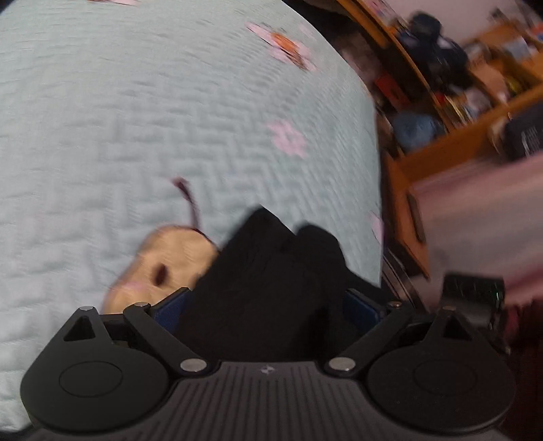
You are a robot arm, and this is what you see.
The depth of the bunched black garment @ (272, 265) is 179 mm.
From where the picture was taken, the pale green quilted cover @ (136, 119) is about 144 mm away.
Out of the spot at pixel (111, 210) and the spot at pixel (481, 193), the one further from the camera is the spot at pixel (481, 193).
